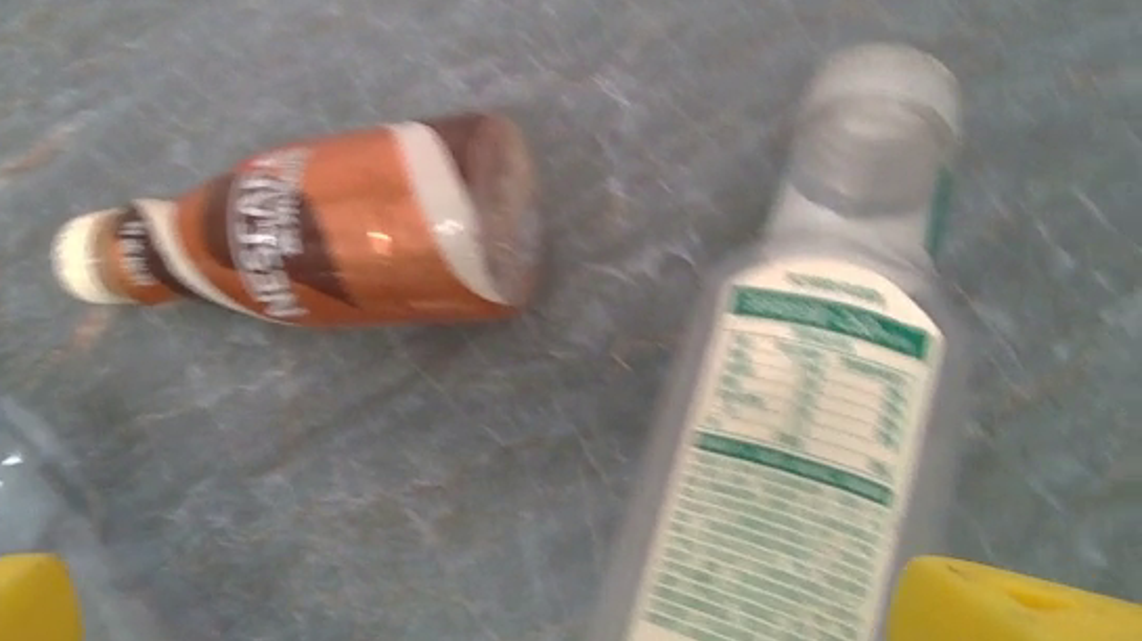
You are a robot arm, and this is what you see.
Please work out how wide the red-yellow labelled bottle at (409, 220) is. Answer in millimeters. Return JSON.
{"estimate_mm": 52}
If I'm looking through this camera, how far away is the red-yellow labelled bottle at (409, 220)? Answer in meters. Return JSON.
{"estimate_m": 0.209}
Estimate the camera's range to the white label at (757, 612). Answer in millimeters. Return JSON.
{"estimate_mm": 145}
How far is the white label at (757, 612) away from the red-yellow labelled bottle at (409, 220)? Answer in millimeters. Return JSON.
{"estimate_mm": 119}
